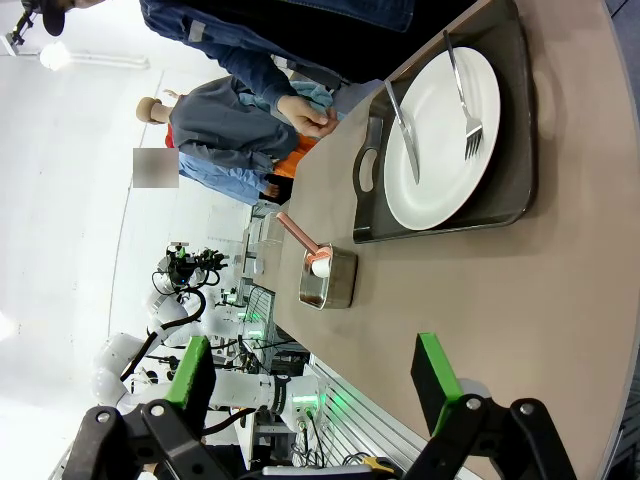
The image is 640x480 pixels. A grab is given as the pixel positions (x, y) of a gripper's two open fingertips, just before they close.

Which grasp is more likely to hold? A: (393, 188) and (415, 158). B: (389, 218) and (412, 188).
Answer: B

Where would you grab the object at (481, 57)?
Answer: [[411, 241], [420, 199]]

